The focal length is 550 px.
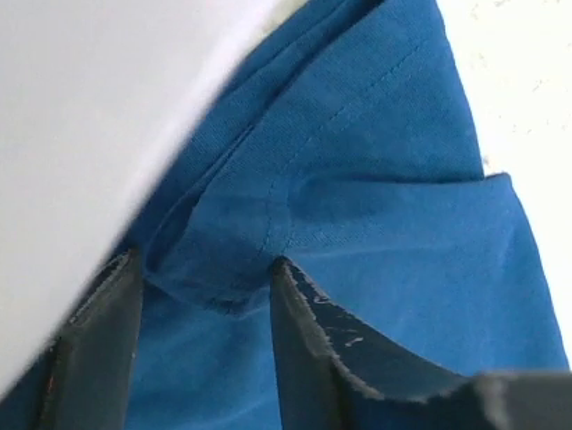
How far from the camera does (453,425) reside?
38mm

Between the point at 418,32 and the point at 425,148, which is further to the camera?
the point at 425,148

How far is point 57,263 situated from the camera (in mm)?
140

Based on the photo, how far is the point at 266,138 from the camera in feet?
0.531

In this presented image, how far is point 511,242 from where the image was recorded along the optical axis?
0.251 meters

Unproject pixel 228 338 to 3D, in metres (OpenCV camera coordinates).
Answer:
(-0.020, 0.044, 0.192)

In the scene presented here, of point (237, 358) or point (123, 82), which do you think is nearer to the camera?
point (123, 82)

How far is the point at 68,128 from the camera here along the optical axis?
0.429ft

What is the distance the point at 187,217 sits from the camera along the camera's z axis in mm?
160

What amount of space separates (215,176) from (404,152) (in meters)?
0.074

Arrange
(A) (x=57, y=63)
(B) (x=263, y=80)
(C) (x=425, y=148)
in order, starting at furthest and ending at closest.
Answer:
(C) (x=425, y=148), (B) (x=263, y=80), (A) (x=57, y=63)

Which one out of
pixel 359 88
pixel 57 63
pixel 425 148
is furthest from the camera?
pixel 425 148

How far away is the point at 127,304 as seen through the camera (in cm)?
12.2

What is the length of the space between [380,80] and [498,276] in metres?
0.117

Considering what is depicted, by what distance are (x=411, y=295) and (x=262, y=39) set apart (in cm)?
11.7

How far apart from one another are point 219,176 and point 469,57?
10.5cm

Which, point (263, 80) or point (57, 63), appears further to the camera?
point (263, 80)

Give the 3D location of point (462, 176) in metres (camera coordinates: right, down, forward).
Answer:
(0.068, -0.015, 0.218)

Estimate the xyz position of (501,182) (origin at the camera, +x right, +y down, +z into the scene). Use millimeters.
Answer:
(85, -13, 227)

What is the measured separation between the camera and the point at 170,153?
15.2 cm

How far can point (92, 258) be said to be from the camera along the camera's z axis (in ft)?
0.479

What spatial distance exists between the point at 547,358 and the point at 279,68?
226 mm

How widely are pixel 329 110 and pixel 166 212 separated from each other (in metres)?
0.060
